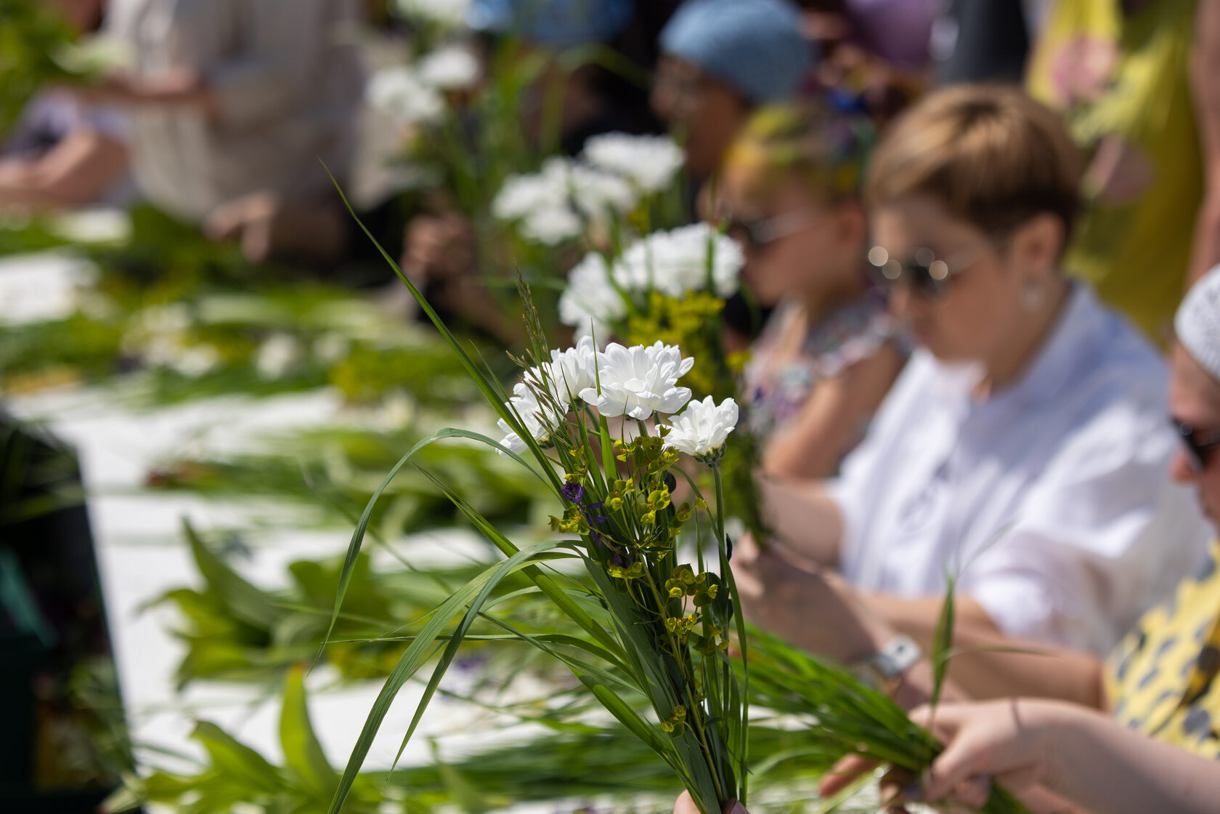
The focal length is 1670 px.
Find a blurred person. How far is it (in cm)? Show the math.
Pixel: (998, 403)
Endpoints: (974, 86), (1013, 632)
Apparent size = sqrt((1013 - 974)^2 + (632 - 86)^2) = 547 px
Physical size ≈ 48.8 cm
Depth = focal length * physical size / apparent size = 1670 * 48.8 / 547 = 149.0 cm
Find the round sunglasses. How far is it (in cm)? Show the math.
Pixel: (922, 269)
Endpoints: (873, 270), (990, 247)
Apparent size = sqrt((990 - 873)^2 + (270 - 247)^2) = 119 px
Physical size ≈ 10.5 cm
Depth = focal length * physical size / apparent size = 1670 * 10.5 / 119 = 147.4 cm
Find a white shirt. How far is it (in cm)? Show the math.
Pixel: (1029, 487)
Endpoints: (842, 513), (1168, 465)
Apparent size = sqrt((1168 - 842)^2 + (513 - 465)^2) = 330 px
Physical size ≈ 29.1 cm
Depth = focal length * physical size / apparent size = 1670 * 29.1 / 330 = 147.3 cm
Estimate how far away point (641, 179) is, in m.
1.428
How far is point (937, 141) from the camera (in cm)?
149.5
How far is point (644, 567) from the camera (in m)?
0.937
